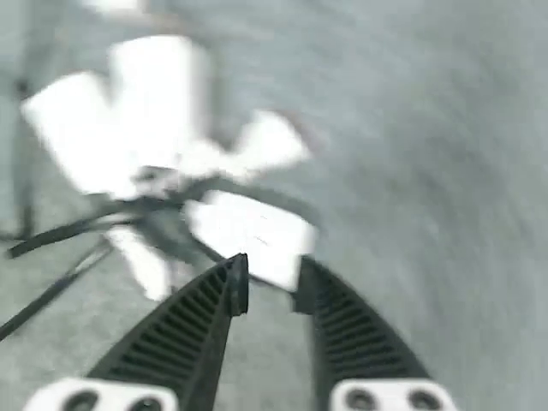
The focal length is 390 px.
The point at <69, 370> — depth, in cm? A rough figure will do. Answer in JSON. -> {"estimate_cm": 21}
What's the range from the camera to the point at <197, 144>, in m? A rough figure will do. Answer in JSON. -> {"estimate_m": 0.19}
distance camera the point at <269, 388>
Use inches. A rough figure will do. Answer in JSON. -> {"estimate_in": 9}
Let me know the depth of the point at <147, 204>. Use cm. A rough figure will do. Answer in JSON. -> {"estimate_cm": 20}
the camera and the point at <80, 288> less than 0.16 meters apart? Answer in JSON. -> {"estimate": false}
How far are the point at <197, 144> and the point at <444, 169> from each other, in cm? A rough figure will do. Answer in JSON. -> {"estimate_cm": 14}
